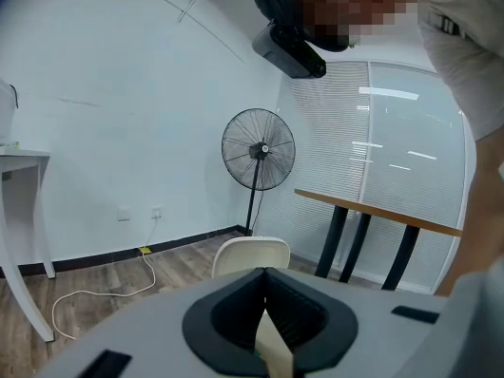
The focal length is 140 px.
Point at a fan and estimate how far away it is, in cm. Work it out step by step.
Pixel: (259, 150)
Opposite edges: (233, 176), (294, 157)
Span in the image = sqrt((294 - 233)^2 + (176 - 157)^2) = 64 px
True span ≈ 62.2 cm
Depth = focal length * true span / span in the image = 140 * 62.2 / 64 = 136.1 cm
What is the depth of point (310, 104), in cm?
151.3
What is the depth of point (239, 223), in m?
2.04
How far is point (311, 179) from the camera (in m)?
1.56
